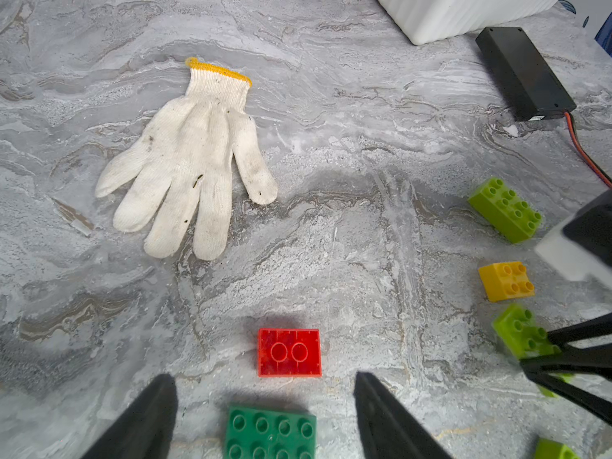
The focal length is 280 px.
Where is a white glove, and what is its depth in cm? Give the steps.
Position in the image: (200, 127)
Edge pixels: (144, 242), (243, 112)
Size in the image = √((243 - 144)² + (242 - 112)²) = 163 px
True size ≈ 15.9 cm
Depth = focal length · true size / size in the image = 280 · 15.9 / 163 = 27.3 cm
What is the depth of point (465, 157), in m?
0.33
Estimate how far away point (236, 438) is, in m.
0.19
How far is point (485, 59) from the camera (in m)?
0.41
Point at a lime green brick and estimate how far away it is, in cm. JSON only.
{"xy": [504, 209], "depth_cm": 28.6}
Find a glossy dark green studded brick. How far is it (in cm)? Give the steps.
Position in the image: (271, 439)
Edge pixels: (225, 435), (315, 442)
Size in the image = √((315 - 225)² + (442 - 435)²) = 90 px
True size ≈ 6.3 cm
Depth = focal length · true size / size in the image = 280 · 6.3 / 90 = 19.6 cm
